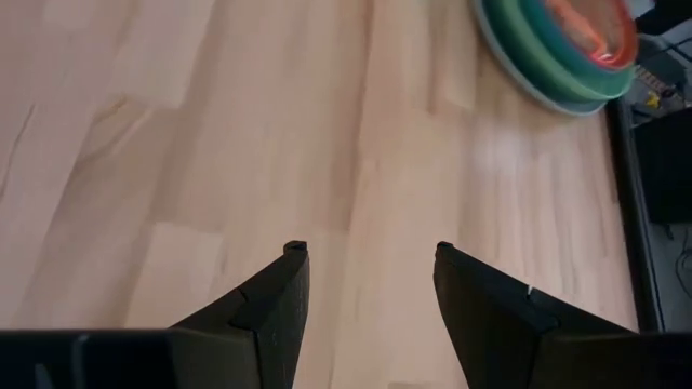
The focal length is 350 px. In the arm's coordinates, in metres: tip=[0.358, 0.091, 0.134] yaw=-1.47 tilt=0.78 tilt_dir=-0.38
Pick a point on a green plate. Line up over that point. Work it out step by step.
Green plate: pixel (591, 86)
Spot straight below the gripper: (267, 284)
Offset right in the picture ≈ 0.351 m
Offset up in the picture ≈ 0.234 m
Picture right, in the arm's axes = (cos(yaw), sin(yaw)) = (cos(-1.47), sin(-1.47)) = (0.101, -0.995)
Picture up, in the arm's axes = (-sin(yaw), cos(yaw)) = (0.995, 0.101)
Move = offset right × picture right + offset up × picture up = 0.351 × (0.101, -0.995) + 0.234 × (0.995, 0.101) = (0.268, -0.326) m
New position = tip + move = (0.358, 0.091) + (0.268, -0.326) = (0.626, -0.235) m
Length of the move = √(0.268² + (-0.326)²) = 0.422 m
Lined up before the move (within 0.02 m)? 0.422 ≥ 0.02, so no
